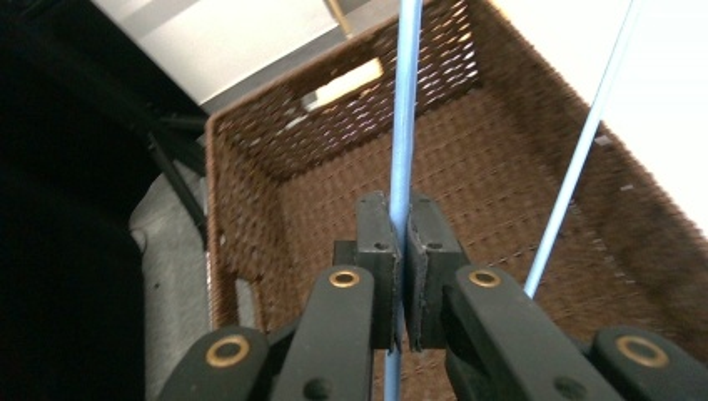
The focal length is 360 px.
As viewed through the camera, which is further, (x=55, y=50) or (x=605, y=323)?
(x=55, y=50)

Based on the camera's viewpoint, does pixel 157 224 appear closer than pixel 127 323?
No

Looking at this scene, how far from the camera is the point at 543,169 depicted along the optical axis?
30.9cm

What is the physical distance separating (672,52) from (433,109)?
0.212 meters

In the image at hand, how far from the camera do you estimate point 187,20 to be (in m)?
1.197

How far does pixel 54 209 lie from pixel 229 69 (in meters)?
0.738

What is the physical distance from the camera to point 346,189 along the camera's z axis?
0.382 m

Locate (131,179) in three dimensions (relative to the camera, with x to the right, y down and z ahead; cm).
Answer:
(-76.1, -7.2, 122.6)

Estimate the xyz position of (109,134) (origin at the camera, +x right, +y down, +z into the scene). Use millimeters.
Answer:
(-752, -203, 1103)

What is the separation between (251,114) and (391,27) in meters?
0.147

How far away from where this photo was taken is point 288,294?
332mm

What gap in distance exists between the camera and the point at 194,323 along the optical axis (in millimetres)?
1091

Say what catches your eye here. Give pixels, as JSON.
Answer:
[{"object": "blue wire", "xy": [404, 126]}]

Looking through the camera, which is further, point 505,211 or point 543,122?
point 505,211

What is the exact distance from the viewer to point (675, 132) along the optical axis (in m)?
0.290

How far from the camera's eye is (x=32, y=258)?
2.981 ft

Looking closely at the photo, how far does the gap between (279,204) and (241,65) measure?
1160 mm

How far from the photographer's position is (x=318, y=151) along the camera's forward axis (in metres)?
0.396
